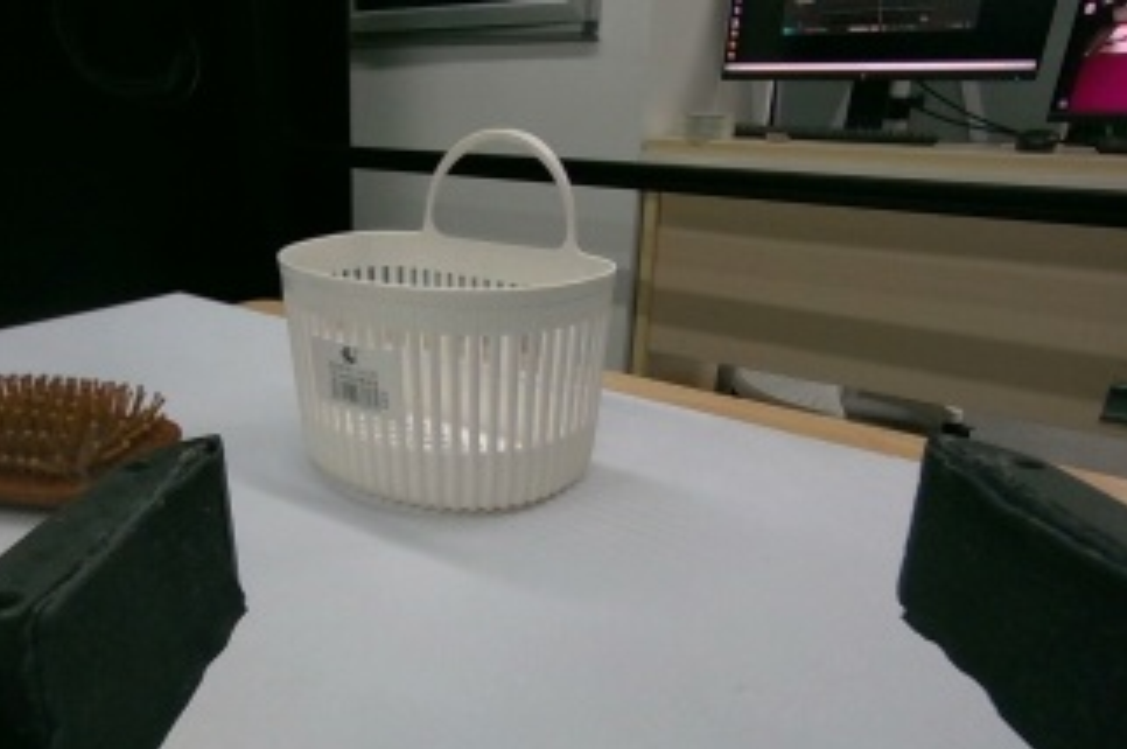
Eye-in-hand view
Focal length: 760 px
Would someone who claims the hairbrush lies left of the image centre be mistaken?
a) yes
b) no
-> b) no
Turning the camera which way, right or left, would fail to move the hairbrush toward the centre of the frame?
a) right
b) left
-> a) right
